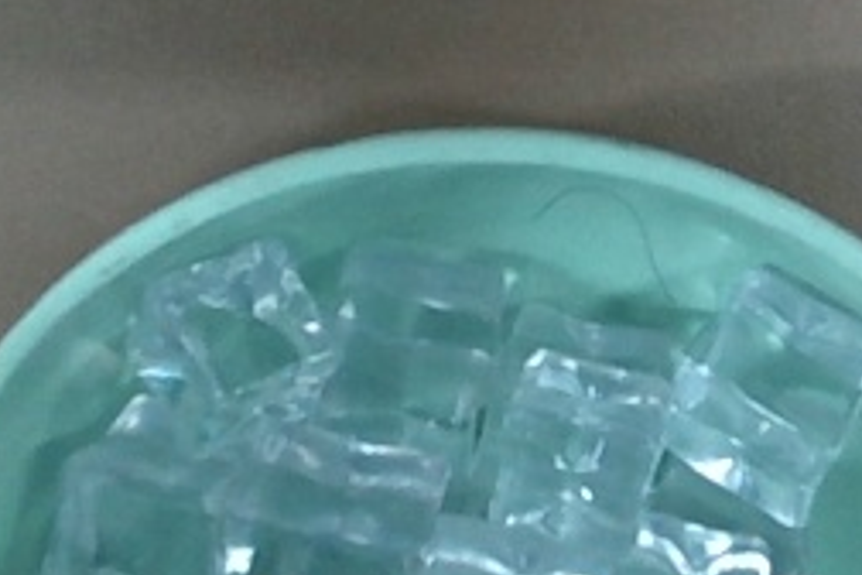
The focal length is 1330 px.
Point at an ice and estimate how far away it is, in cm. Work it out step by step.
Position in the image: (771, 388)
Edges: (697, 350), (846, 434)
Size in the image = sqrt((846 - 697)^2 + (434 - 350)^2) = 171 px
True size ≈ 2.1 cm
Distance = focal length * true size / size in the image = 1330 * 2.1 / 171 = 16.3 cm
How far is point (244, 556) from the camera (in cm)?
16.5
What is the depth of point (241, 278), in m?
0.161
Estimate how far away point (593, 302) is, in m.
0.183
